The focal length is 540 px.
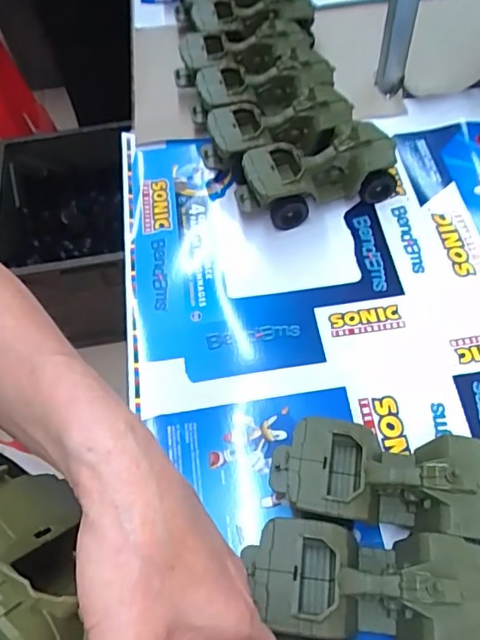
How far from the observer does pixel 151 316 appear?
60.1 cm

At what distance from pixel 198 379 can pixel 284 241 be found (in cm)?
20.5

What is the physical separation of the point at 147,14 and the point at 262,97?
1.209 ft

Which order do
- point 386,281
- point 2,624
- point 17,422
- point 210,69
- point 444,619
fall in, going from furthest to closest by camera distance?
point 210,69 > point 386,281 > point 444,619 > point 17,422 > point 2,624

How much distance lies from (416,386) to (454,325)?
8.4 cm

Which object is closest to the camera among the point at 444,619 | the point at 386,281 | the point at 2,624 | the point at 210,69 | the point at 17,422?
the point at 2,624

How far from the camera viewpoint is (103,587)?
0.621ft

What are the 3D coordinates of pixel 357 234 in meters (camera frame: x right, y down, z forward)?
(0.140, -0.102, 0.644)

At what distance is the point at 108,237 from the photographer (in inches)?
51.70

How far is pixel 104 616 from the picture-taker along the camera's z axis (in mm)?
187

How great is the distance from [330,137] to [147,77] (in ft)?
1.06

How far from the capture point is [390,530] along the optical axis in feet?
1.50

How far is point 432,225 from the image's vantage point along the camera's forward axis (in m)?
0.64

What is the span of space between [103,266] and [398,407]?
2.497 ft

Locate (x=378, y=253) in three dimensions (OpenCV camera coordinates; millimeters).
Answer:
(161, -77, 625)

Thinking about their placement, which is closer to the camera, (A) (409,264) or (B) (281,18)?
(A) (409,264)

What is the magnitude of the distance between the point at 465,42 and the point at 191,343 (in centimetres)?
68.4

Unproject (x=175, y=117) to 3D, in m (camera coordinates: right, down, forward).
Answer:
(-0.093, -0.293, 0.789)

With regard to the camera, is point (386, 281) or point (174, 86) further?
point (174, 86)

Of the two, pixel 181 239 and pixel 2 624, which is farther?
pixel 181 239

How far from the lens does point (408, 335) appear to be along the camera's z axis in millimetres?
569

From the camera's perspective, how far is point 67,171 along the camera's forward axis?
1.36 metres

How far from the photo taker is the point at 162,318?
1.970ft
